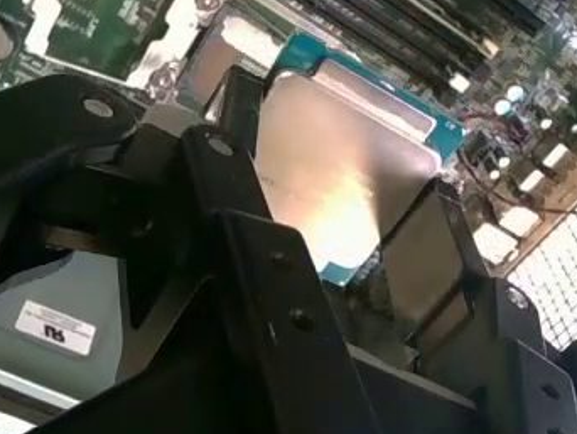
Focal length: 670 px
Point (432,250) is it farther from camera than point (532,93)? Yes or no?
no

Check: point (284,29) nearer than 70 cm to camera? Yes or no?
yes

Looking at this photo, what's the depth of point (559,269)? No need to be exact.
It's roughly 31 cm from the lens.

depth from camera for point (407,16)
No need to be exact.
It's 30 cm away.

How far off is point (555,41) from whoever took this picture? No need to be exact.
31 cm.

What's the range from the camera to point (44,352)? No need to be exact.
Depth: 27 cm.

